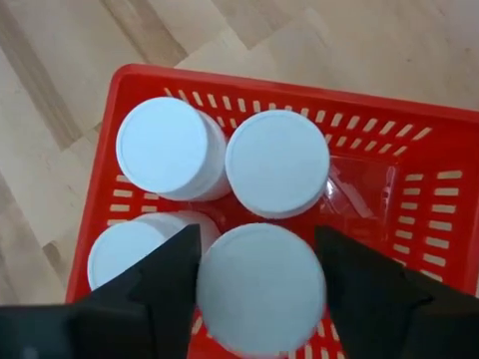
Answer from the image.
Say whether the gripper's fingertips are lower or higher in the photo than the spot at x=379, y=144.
Lower
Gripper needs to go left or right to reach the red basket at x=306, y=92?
Right
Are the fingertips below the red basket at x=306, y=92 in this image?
Yes
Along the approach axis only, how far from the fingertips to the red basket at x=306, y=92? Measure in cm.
About 2.5 centimetres
